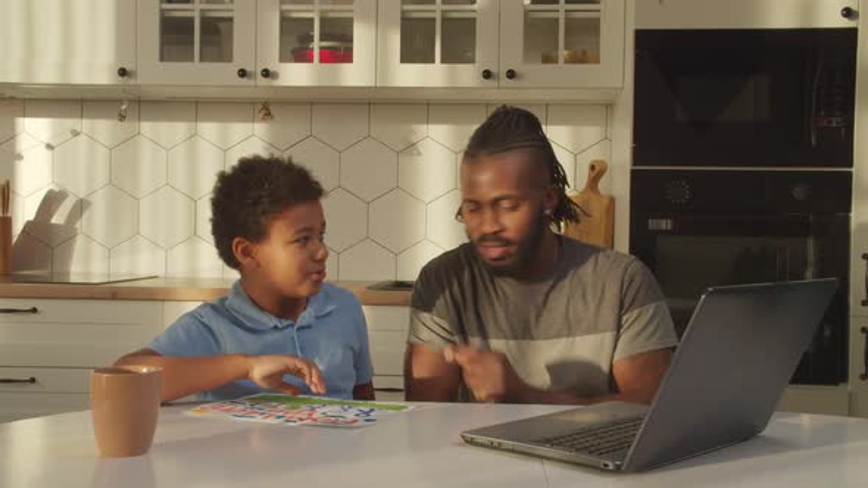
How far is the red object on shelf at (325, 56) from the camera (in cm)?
292.6
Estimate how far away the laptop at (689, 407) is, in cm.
103.6
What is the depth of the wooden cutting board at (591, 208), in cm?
293.8
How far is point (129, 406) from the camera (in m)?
1.032
